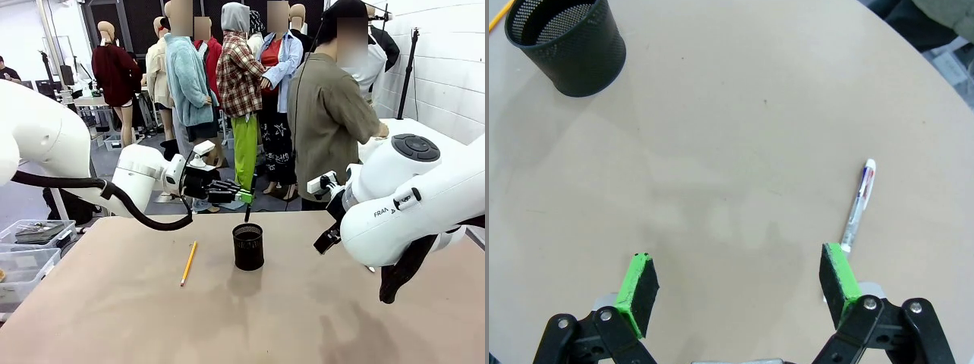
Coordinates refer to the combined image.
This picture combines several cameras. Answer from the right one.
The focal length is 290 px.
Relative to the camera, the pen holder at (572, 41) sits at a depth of 0.157 meters.
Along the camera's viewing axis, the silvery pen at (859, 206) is 0.253 meters out.
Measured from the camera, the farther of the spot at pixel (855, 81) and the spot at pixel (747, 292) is the spot at pixel (855, 81).
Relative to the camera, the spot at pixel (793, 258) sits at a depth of 0.247 meters.
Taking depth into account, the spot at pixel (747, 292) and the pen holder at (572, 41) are 0.237 meters apart.
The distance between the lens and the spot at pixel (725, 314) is 0.234 meters.
